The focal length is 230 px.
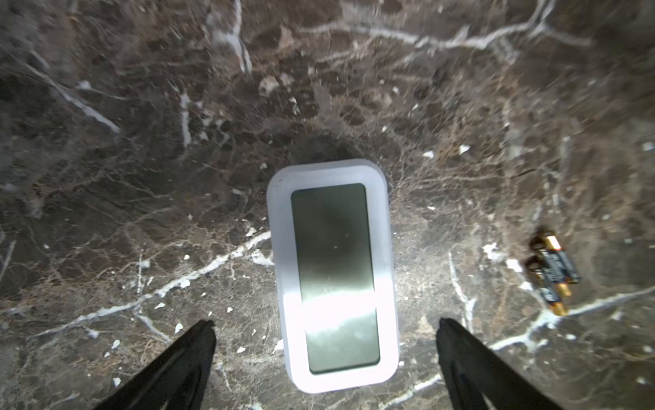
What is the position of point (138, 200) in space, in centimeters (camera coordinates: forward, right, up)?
(18.5, -14.8, -0.1)

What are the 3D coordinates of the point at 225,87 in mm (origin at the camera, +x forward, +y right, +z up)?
(180, -75, 82)

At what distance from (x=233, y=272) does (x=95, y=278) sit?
4.50 inches

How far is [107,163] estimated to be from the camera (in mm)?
183

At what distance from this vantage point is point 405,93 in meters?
0.18

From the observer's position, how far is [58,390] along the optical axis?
0.19 metres

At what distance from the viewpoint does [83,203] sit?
0.18 m

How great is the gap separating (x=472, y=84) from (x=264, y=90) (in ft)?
0.54

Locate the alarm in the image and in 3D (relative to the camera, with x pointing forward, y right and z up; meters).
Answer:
[333,276], at (0.142, 0.008, -0.045)

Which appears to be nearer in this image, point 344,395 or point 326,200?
point 326,200

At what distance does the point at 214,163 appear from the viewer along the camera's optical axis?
18.4cm

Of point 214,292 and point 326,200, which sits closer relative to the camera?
point 326,200

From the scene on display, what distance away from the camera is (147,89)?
0.18 meters

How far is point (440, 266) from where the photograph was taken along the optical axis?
19.0 centimetres

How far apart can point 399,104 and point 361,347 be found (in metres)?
0.17

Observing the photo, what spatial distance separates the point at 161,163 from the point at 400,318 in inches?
8.98

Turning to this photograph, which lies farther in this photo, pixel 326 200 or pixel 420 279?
pixel 420 279

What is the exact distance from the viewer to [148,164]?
0.602 feet
